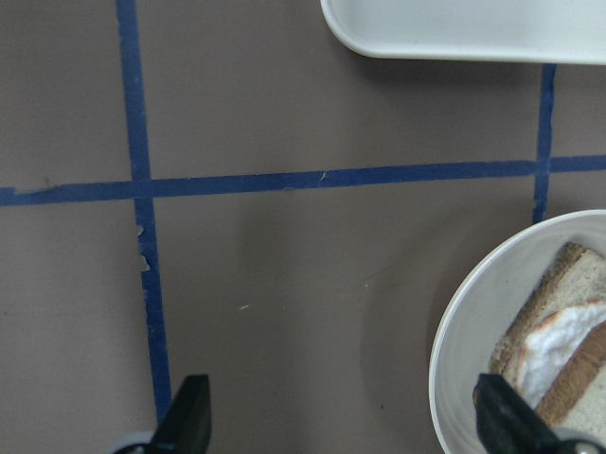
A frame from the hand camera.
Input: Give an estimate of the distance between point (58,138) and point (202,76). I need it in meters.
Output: ~0.081 metres
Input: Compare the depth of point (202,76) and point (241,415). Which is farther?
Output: point (241,415)
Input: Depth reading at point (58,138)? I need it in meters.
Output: ~0.228 metres
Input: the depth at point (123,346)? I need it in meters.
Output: ~0.254 metres
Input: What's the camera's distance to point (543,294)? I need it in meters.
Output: ~0.272 metres
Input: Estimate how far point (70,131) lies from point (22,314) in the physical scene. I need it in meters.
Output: ~0.105 metres
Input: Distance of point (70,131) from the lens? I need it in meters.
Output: ~0.228 metres
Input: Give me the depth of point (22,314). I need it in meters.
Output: ~0.242 metres
